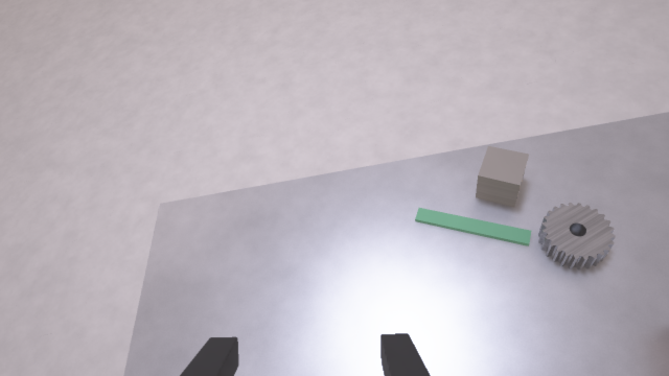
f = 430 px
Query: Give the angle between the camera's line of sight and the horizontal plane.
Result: 53 degrees.
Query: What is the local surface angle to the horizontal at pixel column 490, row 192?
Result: 90 degrees.
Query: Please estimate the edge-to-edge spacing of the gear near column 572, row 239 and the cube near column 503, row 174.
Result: 2.6 centimeters.
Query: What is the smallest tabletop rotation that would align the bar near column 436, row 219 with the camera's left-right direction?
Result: 21 degrees.
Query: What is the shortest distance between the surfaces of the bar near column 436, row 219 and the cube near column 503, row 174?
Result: 2.2 centimeters.
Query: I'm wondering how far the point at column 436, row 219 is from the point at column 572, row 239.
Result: 10.4 centimeters.
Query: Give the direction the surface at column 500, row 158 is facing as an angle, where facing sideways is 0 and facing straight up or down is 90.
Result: 90 degrees.
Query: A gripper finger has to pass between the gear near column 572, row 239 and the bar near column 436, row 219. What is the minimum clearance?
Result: 0.6 centimeters.
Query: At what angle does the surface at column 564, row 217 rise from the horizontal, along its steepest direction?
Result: 0 degrees.
